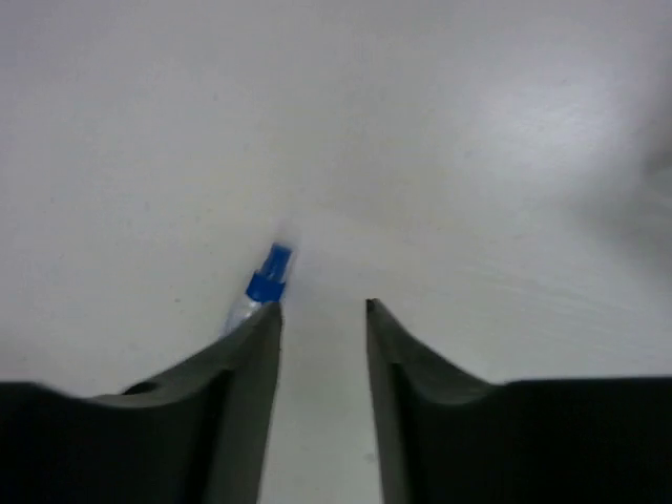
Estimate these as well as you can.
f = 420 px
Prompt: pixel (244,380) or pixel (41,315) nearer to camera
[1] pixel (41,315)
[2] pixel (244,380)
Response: 2

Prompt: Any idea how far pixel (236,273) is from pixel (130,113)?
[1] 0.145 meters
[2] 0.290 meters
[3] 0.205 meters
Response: 1

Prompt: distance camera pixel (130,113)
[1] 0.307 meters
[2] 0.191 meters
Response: 1

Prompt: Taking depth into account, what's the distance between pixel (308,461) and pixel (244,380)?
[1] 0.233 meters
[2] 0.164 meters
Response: 1

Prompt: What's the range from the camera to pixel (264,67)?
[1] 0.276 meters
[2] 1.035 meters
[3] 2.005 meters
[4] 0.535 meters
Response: 1

